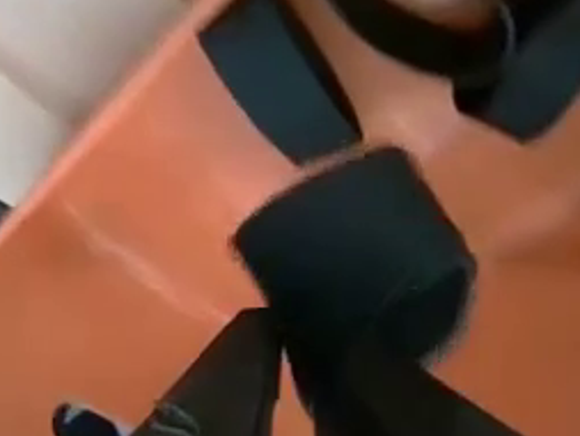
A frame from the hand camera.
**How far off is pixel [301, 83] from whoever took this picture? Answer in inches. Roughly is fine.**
7 inches

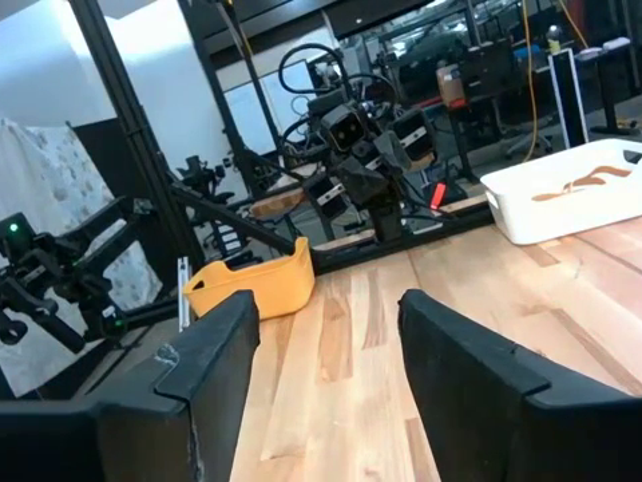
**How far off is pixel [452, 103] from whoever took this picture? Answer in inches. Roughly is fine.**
144 inches

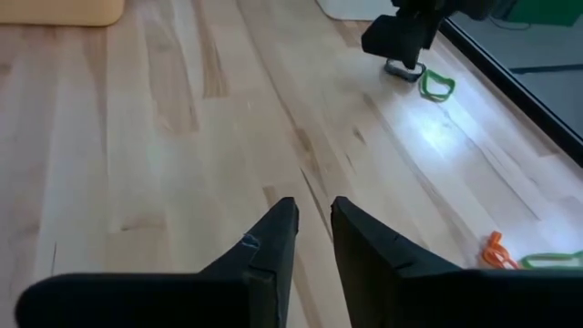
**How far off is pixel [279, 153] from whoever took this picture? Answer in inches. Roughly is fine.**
12 inches

